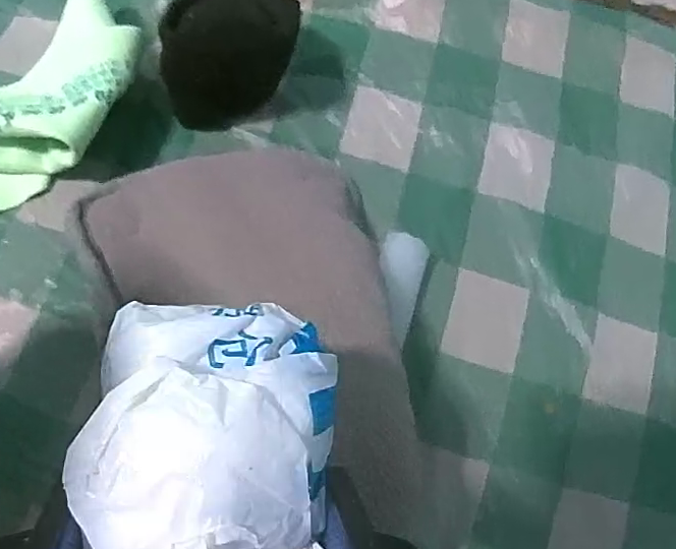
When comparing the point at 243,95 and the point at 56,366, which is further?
the point at 243,95

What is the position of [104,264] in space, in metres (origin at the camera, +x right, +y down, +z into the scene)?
(-0.081, -0.004, 0.210)

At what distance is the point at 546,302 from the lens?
9.32 inches

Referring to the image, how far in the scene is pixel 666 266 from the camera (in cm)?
24.3

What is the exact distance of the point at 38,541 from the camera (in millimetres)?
81

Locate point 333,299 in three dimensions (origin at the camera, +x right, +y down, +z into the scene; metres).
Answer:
(-0.001, 0.008, 0.195)

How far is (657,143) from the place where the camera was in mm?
261

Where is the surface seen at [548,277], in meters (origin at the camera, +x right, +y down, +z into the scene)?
(0.084, 0.000, 0.240)

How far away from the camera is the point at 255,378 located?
0.102 meters

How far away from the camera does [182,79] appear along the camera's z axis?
0.236m

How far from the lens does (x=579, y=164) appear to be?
0.257m

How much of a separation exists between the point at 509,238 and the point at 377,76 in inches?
3.55

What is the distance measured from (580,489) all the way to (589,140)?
5.74 inches

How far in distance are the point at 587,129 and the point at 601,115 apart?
1.1 centimetres

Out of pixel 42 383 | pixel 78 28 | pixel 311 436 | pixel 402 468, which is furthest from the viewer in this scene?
pixel 78 28

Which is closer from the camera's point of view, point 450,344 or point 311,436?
point 311,436

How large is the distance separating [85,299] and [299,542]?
16.4 centimetres

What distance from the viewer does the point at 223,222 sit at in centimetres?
20.8

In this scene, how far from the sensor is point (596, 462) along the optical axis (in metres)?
0.212

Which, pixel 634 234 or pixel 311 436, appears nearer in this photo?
pixel 311 436

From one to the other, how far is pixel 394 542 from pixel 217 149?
19.8cm

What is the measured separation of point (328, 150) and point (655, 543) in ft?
0.663

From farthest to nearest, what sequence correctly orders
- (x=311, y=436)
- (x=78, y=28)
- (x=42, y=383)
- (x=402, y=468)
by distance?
(x=78, y=28) > (x=42, y=383) > (x=402, y=468) > (x=311, y=436)
